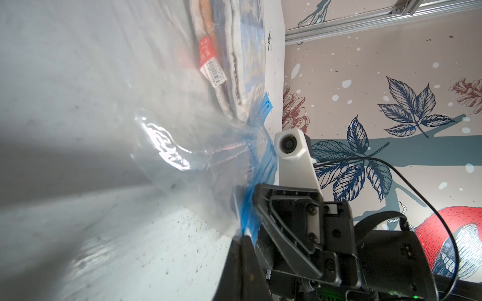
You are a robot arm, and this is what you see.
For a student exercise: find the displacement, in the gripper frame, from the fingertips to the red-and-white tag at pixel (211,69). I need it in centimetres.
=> 2.4 centimetres to the left, 7.8 centimetres up and 9.2 centimetres forward.
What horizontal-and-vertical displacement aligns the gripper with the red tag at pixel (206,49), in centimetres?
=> 2.7 centimetres to the left and 9.2 centimetres up.
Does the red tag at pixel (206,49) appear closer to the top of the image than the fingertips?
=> Yes.
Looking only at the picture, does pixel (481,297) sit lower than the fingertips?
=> Yes.
